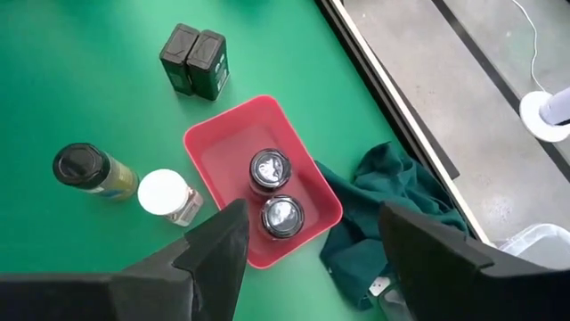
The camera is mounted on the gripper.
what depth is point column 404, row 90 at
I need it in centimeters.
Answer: Measured from the camera, point column 404, row 90 is 154.1 centimeters away.
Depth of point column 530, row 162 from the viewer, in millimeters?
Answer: The range from the camera to point column 530, row 162 is 1522 millimeters.
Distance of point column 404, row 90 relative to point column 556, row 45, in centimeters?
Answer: The actual distance between point column 556, row 45 and point column 404, row 90 is close to 114.8 centimeters.
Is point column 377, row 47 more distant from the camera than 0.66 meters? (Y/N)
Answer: Y
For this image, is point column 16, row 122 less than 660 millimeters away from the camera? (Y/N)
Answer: Y
